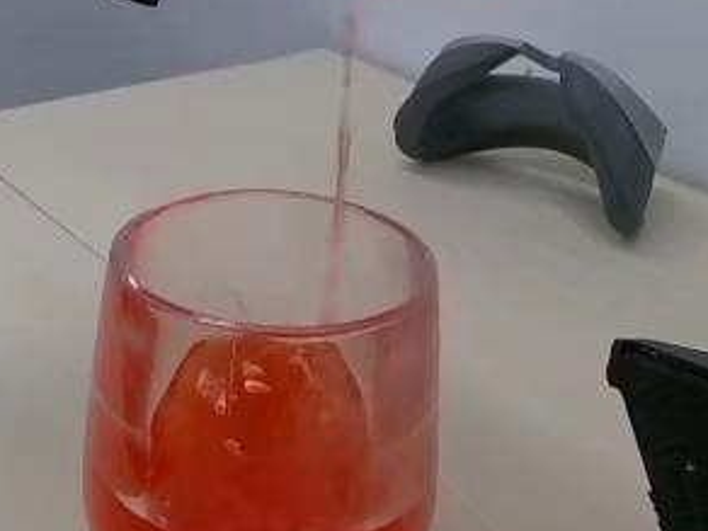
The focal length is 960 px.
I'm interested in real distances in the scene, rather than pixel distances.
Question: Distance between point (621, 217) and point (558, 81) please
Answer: 111 mm

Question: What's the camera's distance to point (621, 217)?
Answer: 573 mm

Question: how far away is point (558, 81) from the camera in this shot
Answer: 635 mm

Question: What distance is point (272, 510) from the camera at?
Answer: 157 mm

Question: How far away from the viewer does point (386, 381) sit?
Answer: 159 mm

